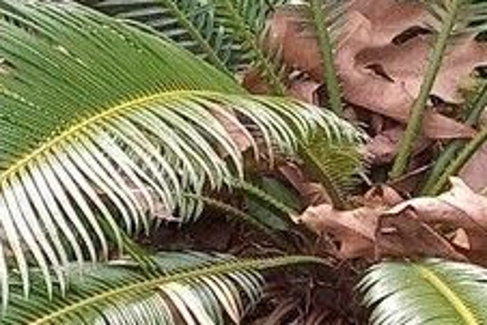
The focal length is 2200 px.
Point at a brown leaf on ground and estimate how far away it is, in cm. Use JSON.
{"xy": [386, 50], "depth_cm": 208.1}
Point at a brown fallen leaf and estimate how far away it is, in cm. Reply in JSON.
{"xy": [438, 224], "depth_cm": 180.3}
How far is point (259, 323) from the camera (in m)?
1.917
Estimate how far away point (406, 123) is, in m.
2.060
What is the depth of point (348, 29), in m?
2.085
